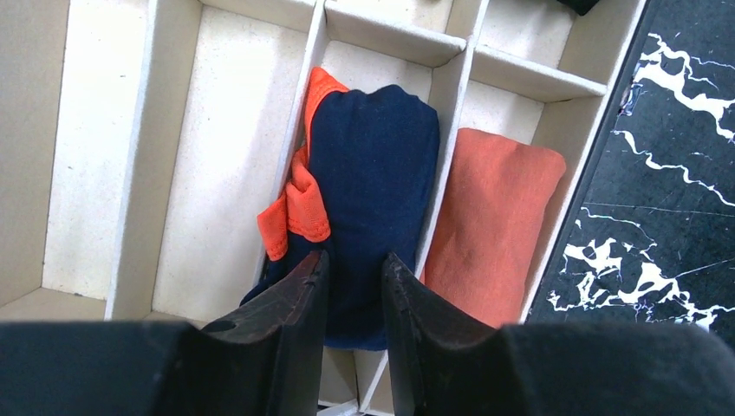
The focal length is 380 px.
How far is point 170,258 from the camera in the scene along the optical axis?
7.72 inches

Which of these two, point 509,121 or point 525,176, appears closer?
point 525,176

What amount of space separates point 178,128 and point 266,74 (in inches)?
1.94

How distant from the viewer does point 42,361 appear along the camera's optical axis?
0.102ft

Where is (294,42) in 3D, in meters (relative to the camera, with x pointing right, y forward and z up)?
(-0.032, 0.177, 0.080)

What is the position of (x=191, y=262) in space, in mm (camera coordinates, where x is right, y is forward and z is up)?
(-89, 197, -27)

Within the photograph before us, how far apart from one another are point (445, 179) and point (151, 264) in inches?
5.90

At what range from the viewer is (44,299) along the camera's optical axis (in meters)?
0.191

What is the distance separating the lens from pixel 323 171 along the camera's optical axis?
0.468ft

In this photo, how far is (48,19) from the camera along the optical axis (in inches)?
6.36

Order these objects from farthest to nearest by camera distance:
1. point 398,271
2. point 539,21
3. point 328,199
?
1. point 539,21
2. point 328,199
3. point 398,271

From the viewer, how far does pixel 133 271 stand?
0.550 feet

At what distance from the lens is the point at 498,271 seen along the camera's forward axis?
0.494ft

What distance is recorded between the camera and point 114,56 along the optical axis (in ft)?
0.574

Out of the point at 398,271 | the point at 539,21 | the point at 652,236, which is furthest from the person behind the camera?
the point at 652,236

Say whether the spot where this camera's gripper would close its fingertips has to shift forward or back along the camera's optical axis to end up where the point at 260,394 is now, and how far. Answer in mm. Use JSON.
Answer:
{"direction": "back", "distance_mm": 93}

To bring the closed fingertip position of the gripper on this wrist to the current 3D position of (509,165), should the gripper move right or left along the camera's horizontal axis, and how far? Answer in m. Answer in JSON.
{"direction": "right", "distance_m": 0.061}

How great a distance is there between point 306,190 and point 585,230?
16.4 centimetres

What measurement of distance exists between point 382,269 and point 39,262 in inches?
7.16

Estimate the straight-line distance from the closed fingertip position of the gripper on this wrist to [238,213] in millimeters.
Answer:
76

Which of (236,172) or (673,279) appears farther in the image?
(673,279)

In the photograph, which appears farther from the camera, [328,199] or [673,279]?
[673,279]

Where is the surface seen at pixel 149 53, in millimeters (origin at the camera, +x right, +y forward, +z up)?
(-78, 138, 59)

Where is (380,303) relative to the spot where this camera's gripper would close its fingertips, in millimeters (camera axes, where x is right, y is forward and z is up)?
(10, 0, -19)

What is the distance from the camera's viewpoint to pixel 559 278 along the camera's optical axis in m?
0.215

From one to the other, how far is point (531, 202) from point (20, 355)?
0.150m

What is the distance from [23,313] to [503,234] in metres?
0.225
